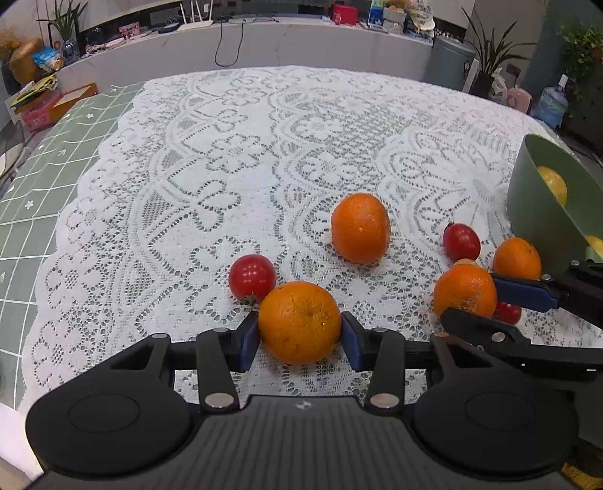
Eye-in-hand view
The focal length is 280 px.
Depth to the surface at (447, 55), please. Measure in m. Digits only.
1.138

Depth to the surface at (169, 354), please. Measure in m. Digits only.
0.087

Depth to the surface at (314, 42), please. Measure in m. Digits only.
1.265

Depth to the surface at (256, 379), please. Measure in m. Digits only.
0.154

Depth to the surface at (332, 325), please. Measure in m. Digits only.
0.134

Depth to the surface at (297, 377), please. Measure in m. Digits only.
0.156

